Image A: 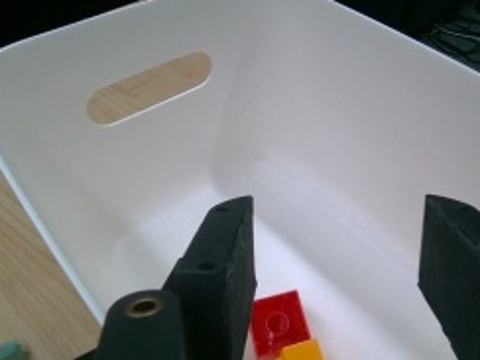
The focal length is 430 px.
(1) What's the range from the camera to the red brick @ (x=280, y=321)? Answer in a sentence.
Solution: The scene depth at the red brick @ (x=280, y=321) is 23.8 centimeters.
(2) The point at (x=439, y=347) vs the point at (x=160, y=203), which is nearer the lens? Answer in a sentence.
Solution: Of the point at (x=439, y=347) and the point at (x=160, y=203), the lower depth value goes to the point at (x=439, y=347).
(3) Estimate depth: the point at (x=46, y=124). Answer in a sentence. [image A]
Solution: Along the camera's viewing axis, the point at (x=46, y=124) is 23.8 centimeters out.
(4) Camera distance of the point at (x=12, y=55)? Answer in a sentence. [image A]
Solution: Along the camera's viewing axis, the point at (x=12, y=55) is 21.3 centimeters out.
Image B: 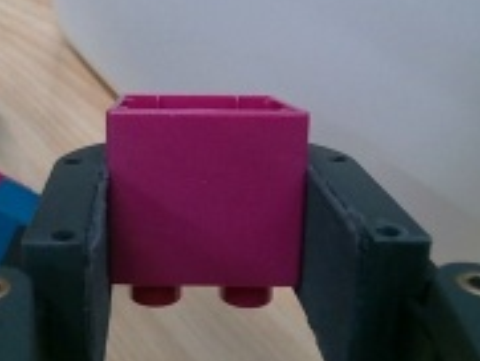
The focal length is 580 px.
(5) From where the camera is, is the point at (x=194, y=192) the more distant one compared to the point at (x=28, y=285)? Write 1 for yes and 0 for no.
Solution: 1
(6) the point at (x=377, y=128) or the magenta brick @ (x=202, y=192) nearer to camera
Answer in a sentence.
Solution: Looking at the point at (x=377, y=128) and the magenta brick @ (x=202, y=192), the camera sits closer to the magenta brick @ (x=202, y=192).
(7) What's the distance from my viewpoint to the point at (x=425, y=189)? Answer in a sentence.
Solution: Looking through the camera, the point at (x=425, y=189) is about 15.8 centimeters away.
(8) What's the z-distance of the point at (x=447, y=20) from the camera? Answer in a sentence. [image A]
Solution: The point at (x=447, y=20) is at a depth of 182.6 centimeters.
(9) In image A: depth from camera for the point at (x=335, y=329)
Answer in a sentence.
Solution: The point at (x=335, y=329) lies at roughly 25.6 centimeters from the camera.
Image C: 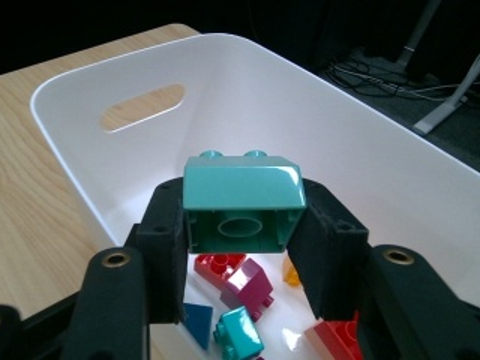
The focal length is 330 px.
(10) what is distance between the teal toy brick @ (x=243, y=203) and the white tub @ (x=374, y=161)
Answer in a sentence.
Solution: Taking depth into account, the teal toy brick @ (x=243, y=203) and the white tub @ (x=374, y=161) are 17.7 centimeters apart.
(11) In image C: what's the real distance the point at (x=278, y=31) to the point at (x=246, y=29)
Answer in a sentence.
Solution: distance from the point at (x=278, y=31) to the point at (x=246, y=29) is roughly 16.9 centimeters
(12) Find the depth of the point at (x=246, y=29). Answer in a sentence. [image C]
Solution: The depth of the point at (x=246, y=29) is 142.2 centimeters.
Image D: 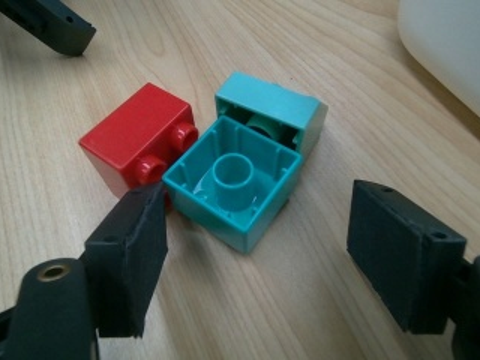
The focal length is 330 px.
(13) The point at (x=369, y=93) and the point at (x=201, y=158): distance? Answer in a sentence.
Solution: The direct distance between the point at (x=369, y=93) and the point at (x=201, y=158) works out to 9.3 centimeters.
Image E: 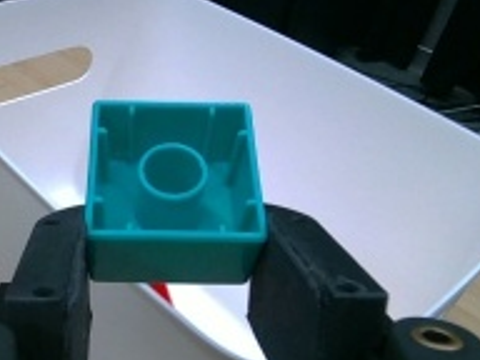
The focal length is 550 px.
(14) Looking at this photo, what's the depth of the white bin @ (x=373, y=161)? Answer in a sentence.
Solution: The distance from the camera to the white bin @ (x=373, y=161) comes out to 29.9 centimeters.
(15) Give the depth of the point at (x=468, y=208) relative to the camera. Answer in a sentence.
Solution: The range from the camera to the point at (x=468, y=208) is 27.1 centimeters.
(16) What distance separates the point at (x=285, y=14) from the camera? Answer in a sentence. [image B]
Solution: The range from the camera to the point at (x=285, y=14) is 15.7 centimeters.
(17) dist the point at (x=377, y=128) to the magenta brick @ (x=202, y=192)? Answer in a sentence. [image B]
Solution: The 3D distance between the point at (x=377, y=128) and the magenta brick @ (x=202, y=192) comes to 7.7 centimeters.
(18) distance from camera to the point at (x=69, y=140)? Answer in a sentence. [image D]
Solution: The camera is separated from the point at (x=69, y=140) by 13.6 centimeters.
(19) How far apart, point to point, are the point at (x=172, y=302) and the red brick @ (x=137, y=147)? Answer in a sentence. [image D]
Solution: The direct distance between the point at (x=172, y=302) and the red brick @ (x=137, y=147) works out to 4.9 centimeters.
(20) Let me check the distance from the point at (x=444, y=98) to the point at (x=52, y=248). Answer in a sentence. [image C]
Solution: Measured in 3D, the distance from the point at (x=444, y=98) to the point at (x=52, y=248) is 210.6 centimeters.
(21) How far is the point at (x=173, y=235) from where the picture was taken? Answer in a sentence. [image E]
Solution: Looking through the camera, the point at (x=173, y=235) is about 9.2 centimeters away.
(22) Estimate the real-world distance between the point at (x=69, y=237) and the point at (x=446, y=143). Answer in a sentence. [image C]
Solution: The point at (x=69, y=237) and the point at (x=446, y=143) are 173.4 centimeters apart.
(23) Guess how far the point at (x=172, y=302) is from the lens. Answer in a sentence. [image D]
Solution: The point at (x=172, y=302) sits 10.1 centimeters from the camera.
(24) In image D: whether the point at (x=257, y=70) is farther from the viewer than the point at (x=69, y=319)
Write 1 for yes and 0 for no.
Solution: 1
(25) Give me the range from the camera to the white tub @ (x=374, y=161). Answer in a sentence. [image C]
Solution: Along the camera's viewing axis, the white tub @ (x=374, y=161) is 23.5 centimeters out.
